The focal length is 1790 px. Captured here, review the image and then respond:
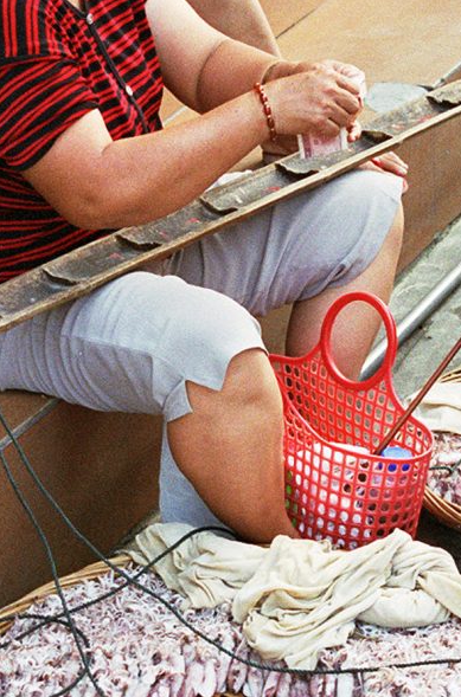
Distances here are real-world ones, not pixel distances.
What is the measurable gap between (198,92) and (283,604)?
38.9 inches

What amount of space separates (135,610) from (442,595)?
0.43 metres

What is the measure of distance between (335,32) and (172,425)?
2.03 meters

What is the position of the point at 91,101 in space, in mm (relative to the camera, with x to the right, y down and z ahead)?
(-195, -348, 2505)

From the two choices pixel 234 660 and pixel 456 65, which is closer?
pixel 234 660

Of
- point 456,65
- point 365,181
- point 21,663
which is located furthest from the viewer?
point 456,65

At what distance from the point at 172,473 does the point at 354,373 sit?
405 millimetres

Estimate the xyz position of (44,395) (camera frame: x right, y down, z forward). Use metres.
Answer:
(-0.29, 0.07, 2.75)

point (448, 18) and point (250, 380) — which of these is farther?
point (448, 18)

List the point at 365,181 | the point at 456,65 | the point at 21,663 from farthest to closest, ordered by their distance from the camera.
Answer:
the point at 456,65 → the point at 365,181 → the point at 21,663

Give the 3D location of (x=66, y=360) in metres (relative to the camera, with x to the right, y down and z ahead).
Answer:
(-0.24, 0.02, 2.64)

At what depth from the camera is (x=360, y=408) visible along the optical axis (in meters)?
2.85

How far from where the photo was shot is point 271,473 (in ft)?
8.48

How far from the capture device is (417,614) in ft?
8.17

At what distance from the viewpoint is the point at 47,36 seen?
98.3 inches

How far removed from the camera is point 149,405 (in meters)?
2.62

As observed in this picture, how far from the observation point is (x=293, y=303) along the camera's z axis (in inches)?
119

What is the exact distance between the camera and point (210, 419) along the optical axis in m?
2.52

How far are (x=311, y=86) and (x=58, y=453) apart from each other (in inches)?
26.9

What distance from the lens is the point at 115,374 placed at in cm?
261

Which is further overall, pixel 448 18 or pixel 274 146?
pixel 448 18

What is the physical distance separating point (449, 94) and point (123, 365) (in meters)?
0.85

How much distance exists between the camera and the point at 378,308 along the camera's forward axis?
274 cm
